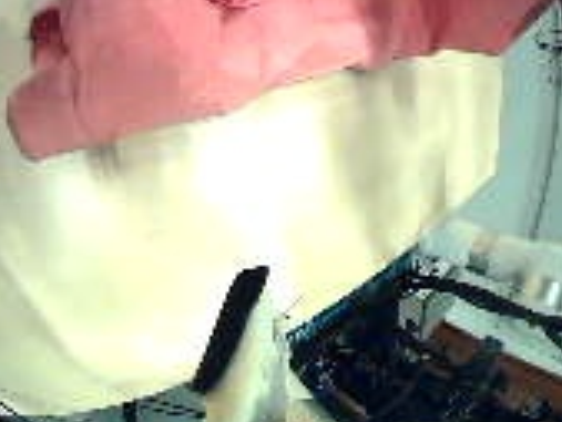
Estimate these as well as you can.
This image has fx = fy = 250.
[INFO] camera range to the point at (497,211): 98 centimetres
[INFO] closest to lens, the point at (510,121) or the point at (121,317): the point at (121,317)
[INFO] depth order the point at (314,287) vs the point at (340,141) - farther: the point at (314,287)
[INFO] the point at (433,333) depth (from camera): 141 centimetres
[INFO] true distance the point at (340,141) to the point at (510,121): 109 centimetres
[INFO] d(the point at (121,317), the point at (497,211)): 143 centimetres
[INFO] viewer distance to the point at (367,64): 21 centimetres
